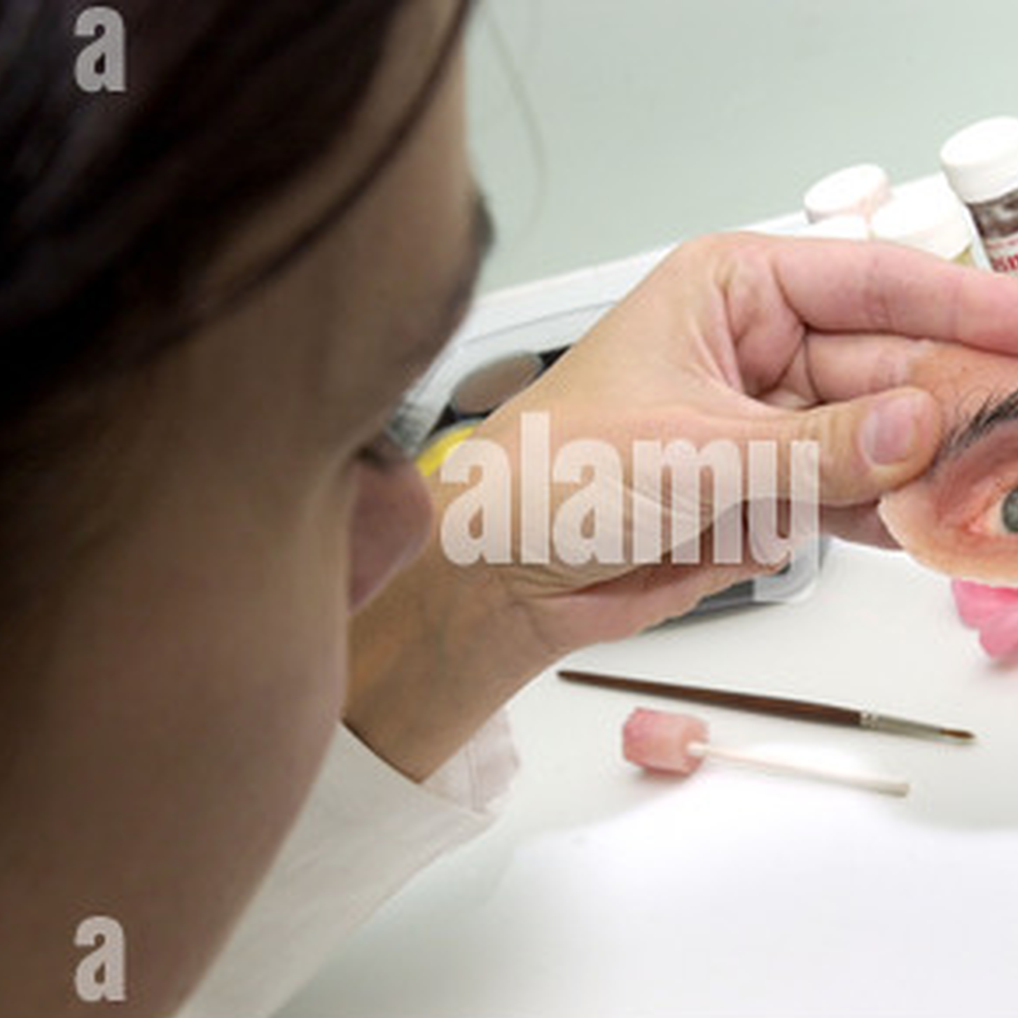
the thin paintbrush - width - 0.7 cm
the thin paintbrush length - 16.1 cm
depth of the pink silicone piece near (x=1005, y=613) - 89.4 cm
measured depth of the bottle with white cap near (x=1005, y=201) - 93.6 cm
